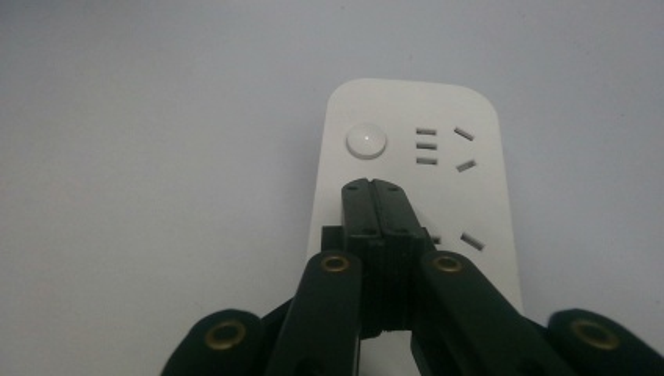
Relative to the round button @ (365, 137), where is the white power strip @ (411, 133) along the camera's left/right, up/down and forward/back axes? Answer in centimeters.
Answer: right by 1.9; up by 0.2; forward by 0.2
Is the 2.6 cm opening of the gripper wide enough for the round button?
Answer: Yes
